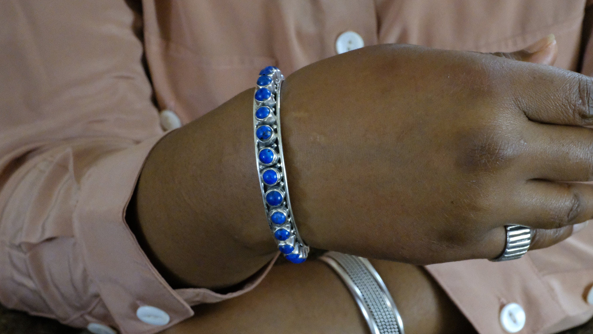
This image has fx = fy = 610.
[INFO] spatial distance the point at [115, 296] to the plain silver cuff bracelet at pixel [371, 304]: 10.4cm
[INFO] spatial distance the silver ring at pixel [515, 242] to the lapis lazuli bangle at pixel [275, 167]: 7.8cm
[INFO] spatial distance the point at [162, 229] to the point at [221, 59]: 10.3cm
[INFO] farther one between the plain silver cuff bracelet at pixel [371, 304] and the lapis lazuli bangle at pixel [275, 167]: the plain silver cuff bracelet
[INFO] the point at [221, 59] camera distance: 28.8cm
